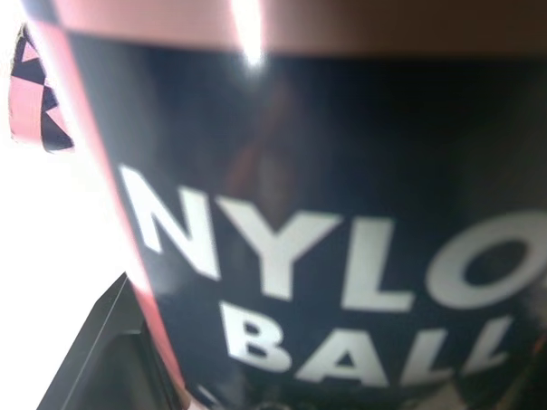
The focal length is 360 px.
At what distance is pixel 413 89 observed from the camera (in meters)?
0.034

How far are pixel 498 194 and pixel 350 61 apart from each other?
0.022 m

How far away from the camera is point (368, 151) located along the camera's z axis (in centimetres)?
3.7

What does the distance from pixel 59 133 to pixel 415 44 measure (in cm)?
13.8

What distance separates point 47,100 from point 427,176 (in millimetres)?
135

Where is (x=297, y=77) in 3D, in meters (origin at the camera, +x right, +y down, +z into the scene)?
(0.002, -0.012, 0.034)

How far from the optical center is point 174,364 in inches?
2.38

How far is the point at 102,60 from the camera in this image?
40 millimetres

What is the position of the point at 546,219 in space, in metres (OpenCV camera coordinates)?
(0.033, 0.002, 0.042)

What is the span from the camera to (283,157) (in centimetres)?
3.9

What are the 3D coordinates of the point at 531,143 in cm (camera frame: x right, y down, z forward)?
(2.7, -0.6, 3.7)

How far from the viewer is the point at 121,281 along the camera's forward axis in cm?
6.6

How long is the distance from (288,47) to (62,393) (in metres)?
0.057

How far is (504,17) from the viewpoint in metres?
0.031

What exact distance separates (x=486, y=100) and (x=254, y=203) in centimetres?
2.6

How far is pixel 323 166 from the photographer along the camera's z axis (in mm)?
38

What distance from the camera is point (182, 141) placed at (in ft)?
0.135
